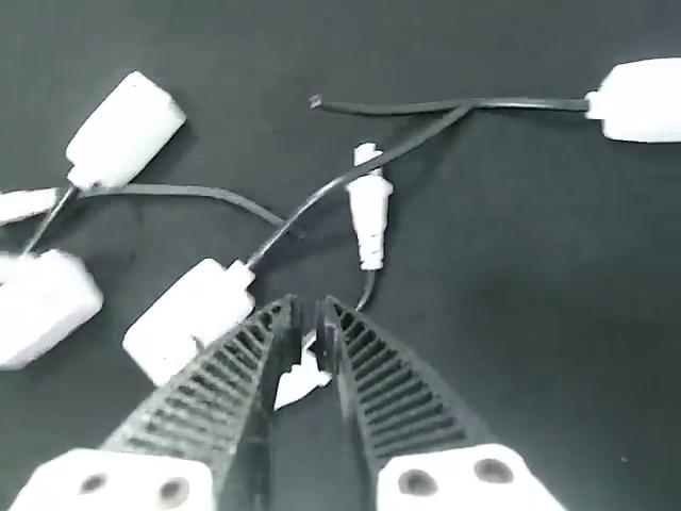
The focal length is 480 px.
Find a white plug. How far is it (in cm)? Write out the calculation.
Pixel: (209, 300)
Edge pixels: (137, 363), (247, 268)
Size in the image = sqrt((247 - 137)^2 + (363 - 268)^2) = 145 px
True size: about 5.8 cm
Depth = focal length * true size / size in the image = 480 * 5.8 / 145 = 19.2 cm
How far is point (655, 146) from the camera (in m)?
0.21
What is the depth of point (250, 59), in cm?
25.2
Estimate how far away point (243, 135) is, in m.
0.24
